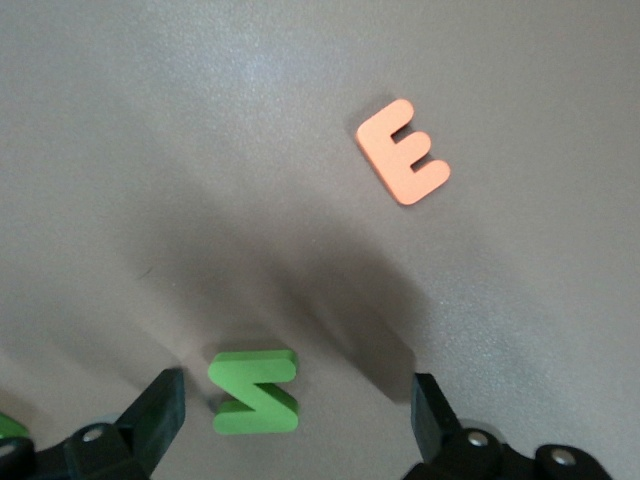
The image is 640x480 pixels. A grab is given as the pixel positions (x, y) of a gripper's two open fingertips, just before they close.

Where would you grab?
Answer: [[346, 190], [452, 118]]

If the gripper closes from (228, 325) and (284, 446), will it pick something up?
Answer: Yes

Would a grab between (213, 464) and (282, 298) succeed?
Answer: Yes

